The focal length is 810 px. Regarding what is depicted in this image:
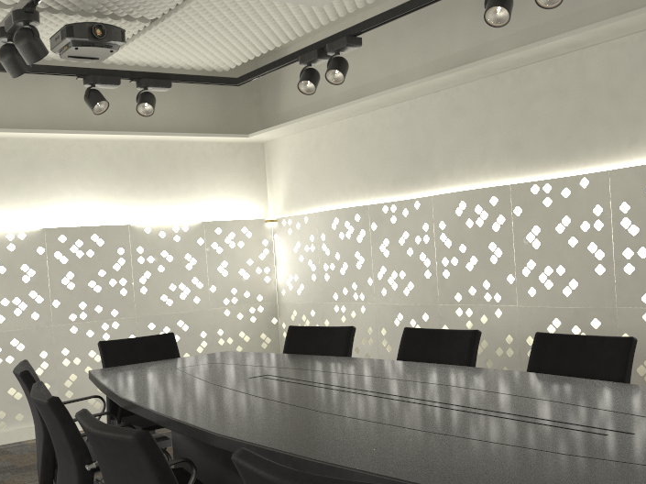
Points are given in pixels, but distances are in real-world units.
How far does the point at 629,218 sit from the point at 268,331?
10.3 feet

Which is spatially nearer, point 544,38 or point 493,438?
point 493,438

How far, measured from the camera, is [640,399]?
89.0 inches

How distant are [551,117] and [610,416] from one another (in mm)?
2502

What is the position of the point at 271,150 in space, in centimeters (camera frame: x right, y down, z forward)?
(-41, -72, 643)

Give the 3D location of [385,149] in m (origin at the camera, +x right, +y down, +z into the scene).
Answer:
(0.40, -0.59, 5.34)

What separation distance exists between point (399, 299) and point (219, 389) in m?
2.44

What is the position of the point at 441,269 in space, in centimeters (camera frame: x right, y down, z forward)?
(70, 16, 487)

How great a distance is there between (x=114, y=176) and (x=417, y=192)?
7.13ft

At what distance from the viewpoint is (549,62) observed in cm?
428

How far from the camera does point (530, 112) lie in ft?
14.4

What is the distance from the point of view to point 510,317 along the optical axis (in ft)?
14.6

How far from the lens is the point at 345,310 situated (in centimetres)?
567

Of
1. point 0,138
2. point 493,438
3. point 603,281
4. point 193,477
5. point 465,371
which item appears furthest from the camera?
point 0,138

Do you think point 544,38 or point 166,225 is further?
point 166,225

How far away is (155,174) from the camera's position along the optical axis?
19.5 feet

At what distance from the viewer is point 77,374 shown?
211 inches

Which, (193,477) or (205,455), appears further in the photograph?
(205,455)

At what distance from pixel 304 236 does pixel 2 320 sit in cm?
220

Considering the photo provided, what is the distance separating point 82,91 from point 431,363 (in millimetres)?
3585

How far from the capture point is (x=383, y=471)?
167 centimetres

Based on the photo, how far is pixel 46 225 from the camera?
5.45 metres

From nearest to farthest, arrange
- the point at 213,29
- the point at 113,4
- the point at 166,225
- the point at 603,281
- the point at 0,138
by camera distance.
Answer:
the point at 603,281 → the point at 113,4 → the point at 213,29 → the point at 0,138 → the point at 166,225
